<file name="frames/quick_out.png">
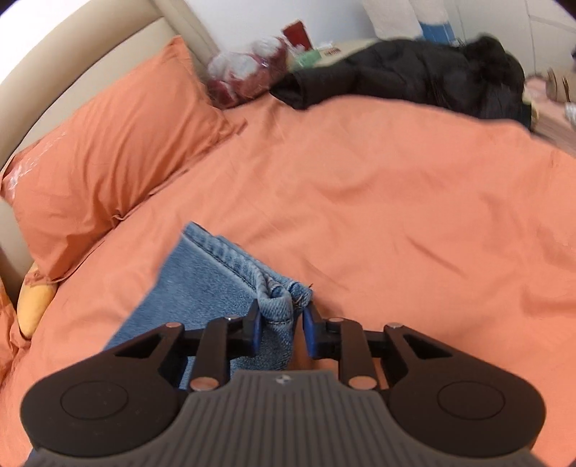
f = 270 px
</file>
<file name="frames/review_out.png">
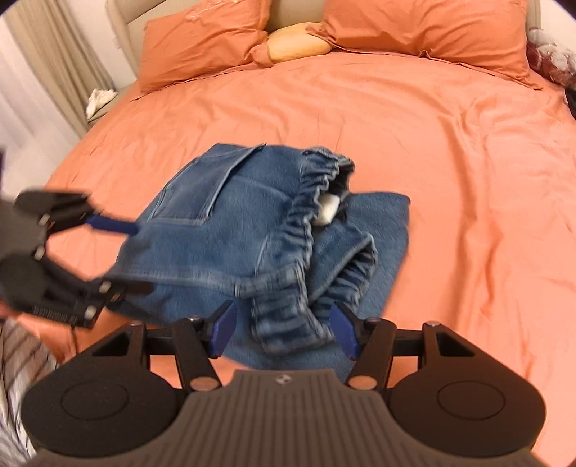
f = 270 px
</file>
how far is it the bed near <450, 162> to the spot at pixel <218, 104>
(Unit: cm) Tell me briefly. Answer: About 54.2 centimetres apart.
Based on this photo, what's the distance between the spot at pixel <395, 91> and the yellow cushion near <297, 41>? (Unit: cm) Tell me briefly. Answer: Around 38.9 centimetres, point to point.
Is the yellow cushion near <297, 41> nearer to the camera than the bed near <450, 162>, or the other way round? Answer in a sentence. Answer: The closer one is the bed.
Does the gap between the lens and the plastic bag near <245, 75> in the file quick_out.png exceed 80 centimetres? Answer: no
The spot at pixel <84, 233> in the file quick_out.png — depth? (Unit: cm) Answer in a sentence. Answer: I'd estimate 43.9 centimetres.
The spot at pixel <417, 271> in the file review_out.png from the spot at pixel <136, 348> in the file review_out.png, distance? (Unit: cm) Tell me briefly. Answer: About 27.1 centimetres.
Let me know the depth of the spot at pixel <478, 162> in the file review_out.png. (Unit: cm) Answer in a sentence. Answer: The depth is 31.1 centimetres.
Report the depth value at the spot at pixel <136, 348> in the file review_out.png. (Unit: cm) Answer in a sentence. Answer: It's about 6.7 centimetres away.
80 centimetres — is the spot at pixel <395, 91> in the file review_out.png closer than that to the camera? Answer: yes
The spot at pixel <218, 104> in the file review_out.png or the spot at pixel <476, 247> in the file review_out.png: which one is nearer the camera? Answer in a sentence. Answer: The closer one is the spot at pixel <476, 247> in the file review_out.png.
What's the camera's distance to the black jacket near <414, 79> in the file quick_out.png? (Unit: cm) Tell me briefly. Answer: Estimated at 45.6 centimetres.
